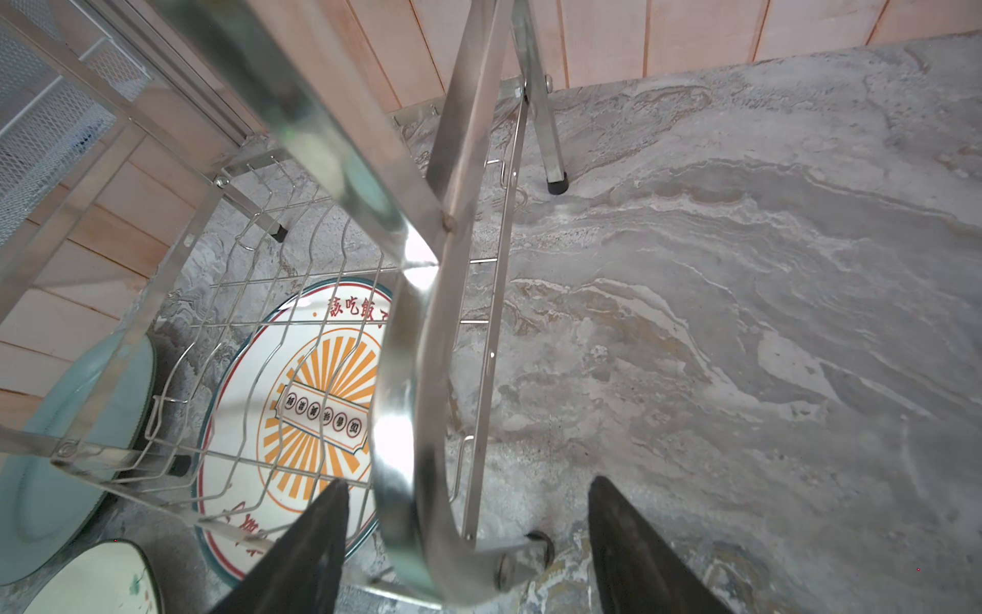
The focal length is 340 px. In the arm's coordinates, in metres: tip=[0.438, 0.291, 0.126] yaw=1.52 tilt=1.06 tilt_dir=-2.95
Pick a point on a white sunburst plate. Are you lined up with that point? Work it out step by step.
White sunburst plate: at (298, 385)
Spot straight below the gripper: (473, 498)
Offset right in the image ≈ -0.204 m
Offset up in the image ≈ 0.088 m
Image right, in the arm's axes = (cos(yaw), sin(yaw)) = (cos(1.52), sin(1.52)) = (0.051, 0.999)
Image up, in the arm's axes = (-sin(yaw), cos(yaw)) = (-0.999, 0.051)
Move = offset right × image right + offset up × image up = -0.204 × (0.051, 0.999) + 0.088 × (-0.999, 0.051) = (-0.098, -0.199) m
Target = tip + move = (0.438, 0.291) + (-0.098, -0.199) = (0.340, 0.092) m
Distance to move = √((-0.098)² + (-0.199)²) = 0.222 m
Lined up (within 0.02 m)? 0.222 ≥ 0.02, so no
